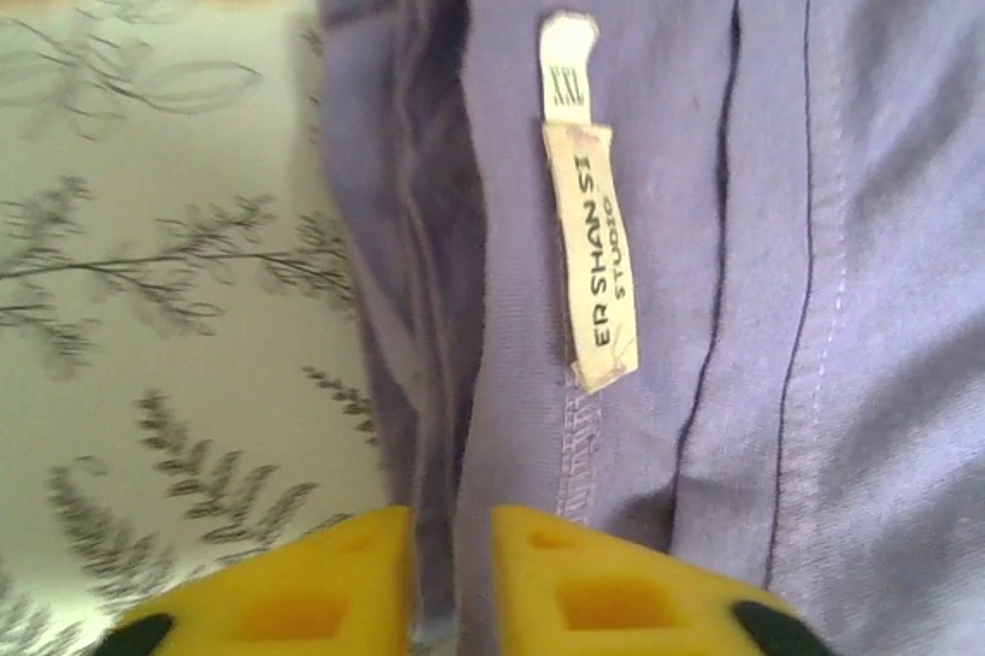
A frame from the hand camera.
Which way should you move, and how far in each direction, so you point directly at the purple cloth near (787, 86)?
[A] left by 66 mm, then down by 51 mm
[B] right by 66 mm, then down by 51 mm
[C] left by 66 mm, then up by 51 mm
[D] right by 66 mm, then up by 51 mm
D

Please estimate how far the purple cloth lies ahead of the gripper tips along its pointing axis.
[A] 65 mm
[B] 139 mm
A

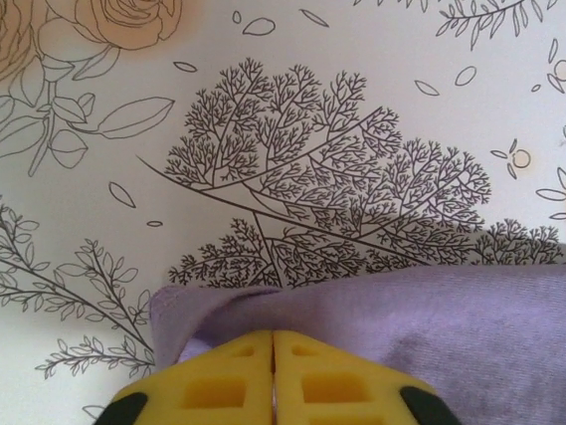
Please estimate how far the cloth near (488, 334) lies ahead of the gripper tips along its pointing axis. (in millimeters) A rough figure will do.
11 mm

